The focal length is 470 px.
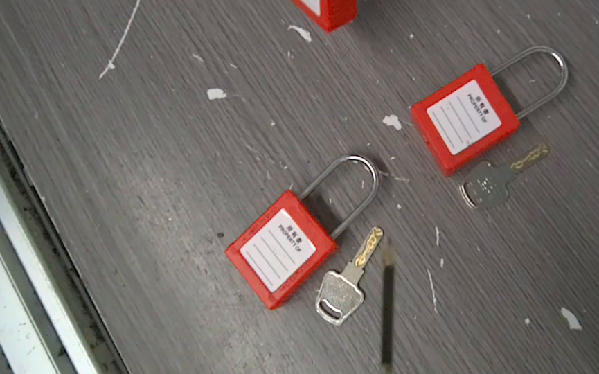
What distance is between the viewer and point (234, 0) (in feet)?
0.97

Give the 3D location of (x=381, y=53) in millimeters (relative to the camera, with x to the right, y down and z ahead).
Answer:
(49, -73, 267)

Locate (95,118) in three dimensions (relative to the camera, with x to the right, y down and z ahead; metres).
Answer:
(-0.117, -0.039, 0.305)

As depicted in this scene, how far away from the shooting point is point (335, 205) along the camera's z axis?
261 mm

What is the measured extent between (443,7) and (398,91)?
5.5cm

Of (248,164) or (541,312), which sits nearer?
(541,312)

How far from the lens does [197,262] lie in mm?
276

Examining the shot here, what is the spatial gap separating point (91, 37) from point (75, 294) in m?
0.15

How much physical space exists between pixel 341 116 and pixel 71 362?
199 millimetres

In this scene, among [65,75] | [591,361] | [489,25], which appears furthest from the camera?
[65,75]

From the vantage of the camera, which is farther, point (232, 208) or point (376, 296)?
point (232, 208)

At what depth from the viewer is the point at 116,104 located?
30.3 cm

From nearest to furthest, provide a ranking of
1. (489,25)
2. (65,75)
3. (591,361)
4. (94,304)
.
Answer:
(591,361) < (489,25) < (94,304) < (65,75)

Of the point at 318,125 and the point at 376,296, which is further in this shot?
the point at 318,125

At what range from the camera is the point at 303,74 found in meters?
0.28

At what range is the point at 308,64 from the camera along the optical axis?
27.7cm

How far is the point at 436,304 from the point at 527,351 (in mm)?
51

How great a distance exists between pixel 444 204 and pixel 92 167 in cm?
20.5

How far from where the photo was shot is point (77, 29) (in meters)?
0.32

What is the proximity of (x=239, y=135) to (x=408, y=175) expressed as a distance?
0.10 meters

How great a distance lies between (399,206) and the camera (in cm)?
25.2

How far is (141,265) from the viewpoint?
0.28 m

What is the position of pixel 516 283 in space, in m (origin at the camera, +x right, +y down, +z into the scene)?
(0.115, 0.048, 0.231)
